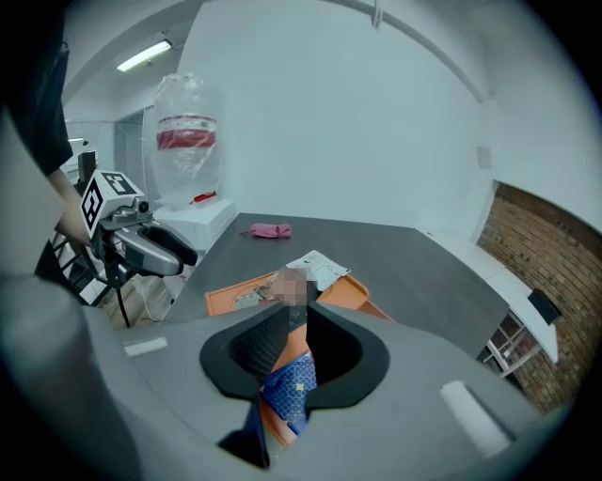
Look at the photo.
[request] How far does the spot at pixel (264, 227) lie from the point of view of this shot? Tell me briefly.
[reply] Approximately 52.0 centimeters.
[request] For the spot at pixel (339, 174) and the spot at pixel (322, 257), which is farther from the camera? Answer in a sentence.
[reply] The farther one is the spot at pixel (339, 174).
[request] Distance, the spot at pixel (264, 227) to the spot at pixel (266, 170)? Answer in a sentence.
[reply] The distance is about 29.0 centimeters.
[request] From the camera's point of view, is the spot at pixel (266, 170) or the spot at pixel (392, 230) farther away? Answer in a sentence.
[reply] That would be the spot at pixel (392, 230).
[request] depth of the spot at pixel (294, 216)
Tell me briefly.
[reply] 74.3 centimeters or so.
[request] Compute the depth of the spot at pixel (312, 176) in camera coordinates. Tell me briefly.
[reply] Somewhere near 65.1 centimeters.
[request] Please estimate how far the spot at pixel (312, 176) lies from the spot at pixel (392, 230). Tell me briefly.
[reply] 55.5 centimeters or so.
